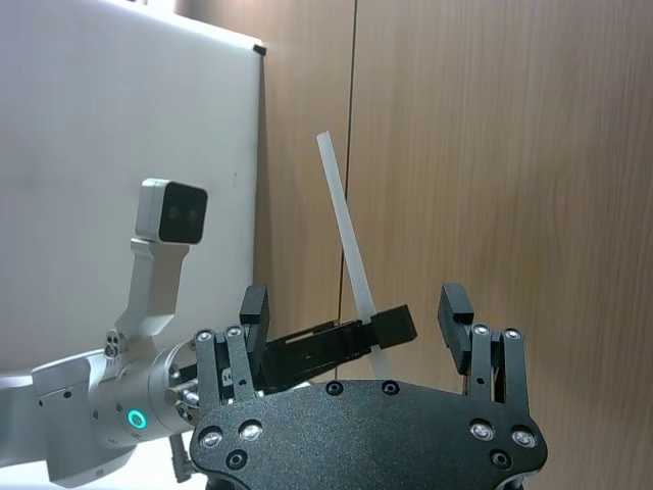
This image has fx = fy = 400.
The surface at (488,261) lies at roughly 42 cm from the camera.
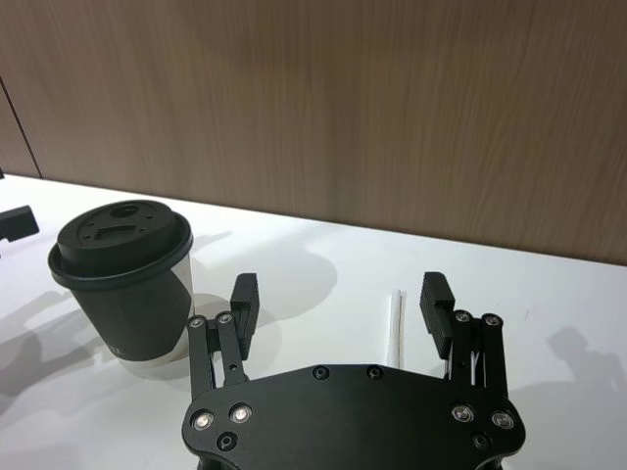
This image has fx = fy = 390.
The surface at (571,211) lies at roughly 36 cm from the camera.
